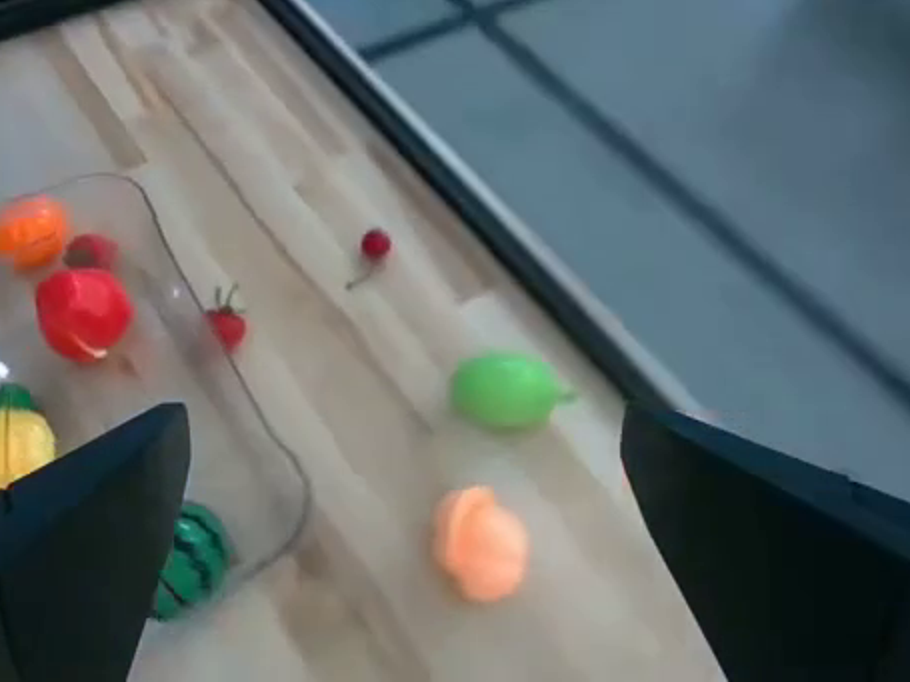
Horizontally in the image, the striped watermelon ball is, relative to the green fruit seen at (507, 391), to the left.
For the green fruit seen at (507, 391) versus the striped watermelon ball in the camera frame, the vertical direction is up.
